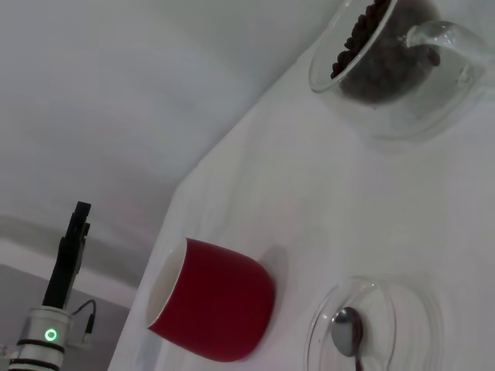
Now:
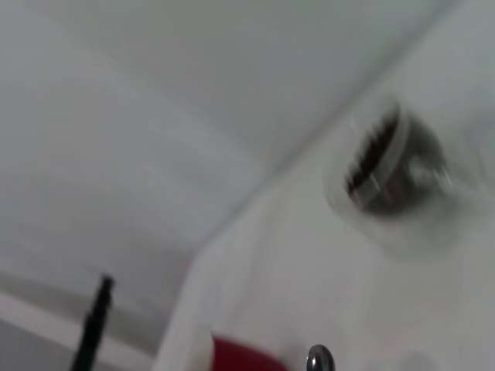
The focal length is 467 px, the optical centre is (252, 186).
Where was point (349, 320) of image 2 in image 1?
[332, 217]
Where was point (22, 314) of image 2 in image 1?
[2, 249]
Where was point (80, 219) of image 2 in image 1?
[54, 146]
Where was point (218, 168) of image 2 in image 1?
[196, 84]
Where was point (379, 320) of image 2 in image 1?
[363, 212]
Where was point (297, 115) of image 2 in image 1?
[280, 18]
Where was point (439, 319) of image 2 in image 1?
[428, 200]
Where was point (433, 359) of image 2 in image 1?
[421, 240]
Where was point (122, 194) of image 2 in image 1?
[96, 116]
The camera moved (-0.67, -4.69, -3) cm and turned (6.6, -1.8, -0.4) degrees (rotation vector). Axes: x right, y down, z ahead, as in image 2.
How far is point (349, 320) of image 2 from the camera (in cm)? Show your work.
Same point in image 1: (332, 217)
Lens distortion: small
Without the rotation = (332, 217) rotated by (-6.6, 1.8, 0.4) degrees = (348, 273)
Shift in y = 273 - 320 = -47 px
Pixels from centre = 273 - 186 = 87 px
Depth = (focal length * move down - pixels from centre * move ahead) / shift = (467 * (-4.69) - 87 * (-3)) / (-47) = (-2190.23 - (-261)) / (-47) = -1929.23 / (-47) = 41.0 cm
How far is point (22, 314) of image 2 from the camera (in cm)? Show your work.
Same point in image 1: (2, 249)
Lens distortion: small
Without the rotation = (2, 249) rotated by (-6.6, 1.8, 0.4) degrees = (15, 302)
Shift in y = 302 - 314 = -12 px
Pixels from centre = 302 - 186 = 116 px
Depth = (focal length * move down - pixels from centre * move ahead) / shift = (467 * (-4.69) - 116 * (-3)) / (-12) = (-2190.23 - (-348)) / (-12) = -1842.23 / (-12) = 153.5 cm
